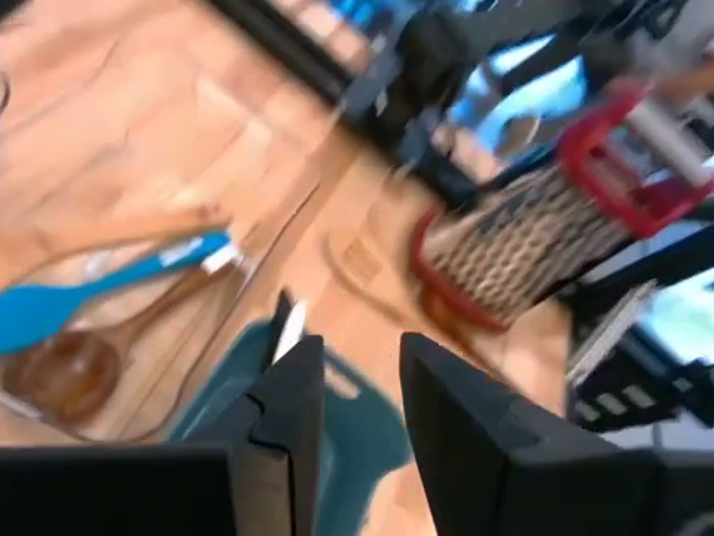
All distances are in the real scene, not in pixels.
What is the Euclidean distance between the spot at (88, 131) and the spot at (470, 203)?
The straight-line distance between the spot at (88, 131) and the spot at (470, 203) is 374 millimeters.
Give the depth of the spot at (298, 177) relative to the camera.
Looking through the camera, the spot at (298, 177) is about 504 millimeters away.
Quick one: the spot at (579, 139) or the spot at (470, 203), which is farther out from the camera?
Comparing the spot at (579, 139) and the spot at (470, 203), the more distant object is the spot at (470, 203).
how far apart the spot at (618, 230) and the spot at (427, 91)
The distance of the spot at (618, 230) from the spot at (427, 91) is about 240 millimeters.
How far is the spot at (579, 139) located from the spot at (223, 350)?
Going straight from the spot at (579, 139) to the spot at (223, 350) covers 337 millimeters.
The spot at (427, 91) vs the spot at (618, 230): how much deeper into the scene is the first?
The spot at (427, 91) is more remote from the camera than the spot at (618, 230) by 97 millimeters.
